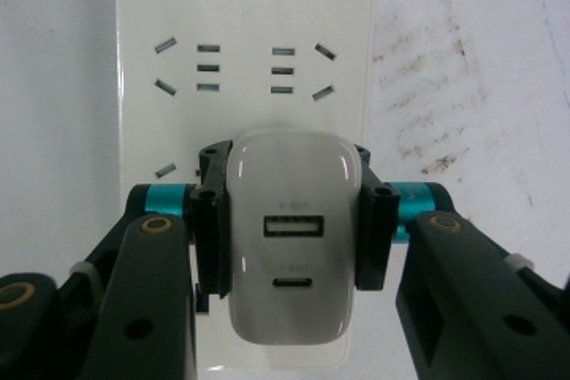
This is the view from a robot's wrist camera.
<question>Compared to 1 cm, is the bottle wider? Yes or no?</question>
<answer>No bottle visible</answer>
<question>The white charger width? I need it in cm. Round it. Number only.</question>
<answer>3</answer>
